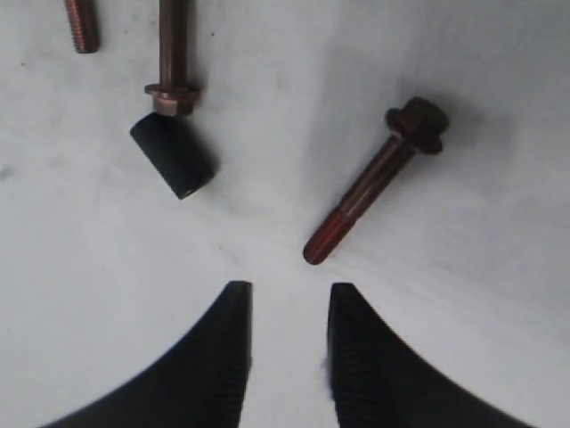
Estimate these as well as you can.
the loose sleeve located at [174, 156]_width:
0.021 m.
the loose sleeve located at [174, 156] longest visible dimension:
0.033 m.
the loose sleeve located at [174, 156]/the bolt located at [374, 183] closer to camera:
The bolt.
